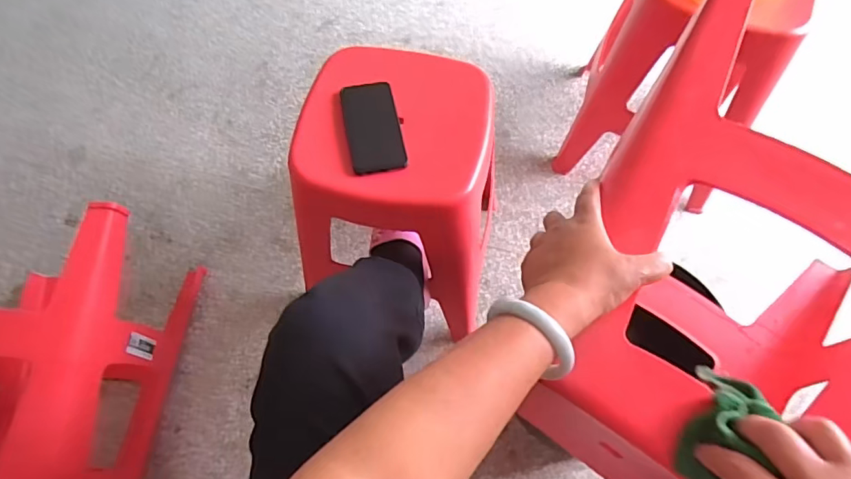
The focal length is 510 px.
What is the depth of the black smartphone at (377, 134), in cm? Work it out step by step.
Edge pixels: (364, 83), (382, 172)
Actual size across the view ≈ 13.3 cm
Apparent size = √((382 - 364)² + (172 - 83)²) = 91 px
Distance from the camera = focal length × actual size / apparent size = 510 × 13.3 / 91 = 74.5 cm
